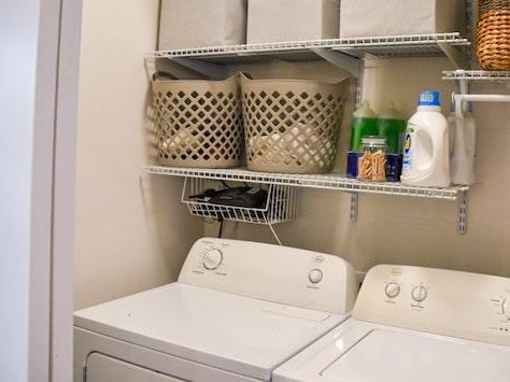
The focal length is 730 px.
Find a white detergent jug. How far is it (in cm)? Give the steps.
Location: (426, 145)
Edges: (425, 185), (428, 92)
Apparent size = √((428 − 425)² + (185 − 92)²) = 93 px
Real size ≈ 28.4 cm
Distance = focal length × real size ÷ apparent size = 730 × 28.4 ÷ 93 = 222.9 cm
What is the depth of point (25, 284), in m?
1.46
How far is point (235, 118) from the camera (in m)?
2.70
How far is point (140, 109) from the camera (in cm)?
271.8
